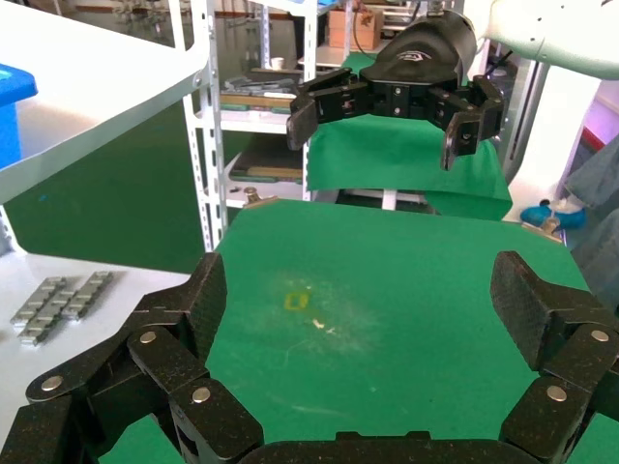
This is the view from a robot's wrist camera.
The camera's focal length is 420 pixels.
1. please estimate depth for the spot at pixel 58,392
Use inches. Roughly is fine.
4 in
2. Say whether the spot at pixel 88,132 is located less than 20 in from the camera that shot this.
yes
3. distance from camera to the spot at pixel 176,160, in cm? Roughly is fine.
266 cm
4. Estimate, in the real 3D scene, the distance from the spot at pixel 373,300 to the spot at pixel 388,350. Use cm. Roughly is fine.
9 cm
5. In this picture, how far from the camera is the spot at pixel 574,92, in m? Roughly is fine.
1.62 m
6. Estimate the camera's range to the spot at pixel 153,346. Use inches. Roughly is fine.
4 in
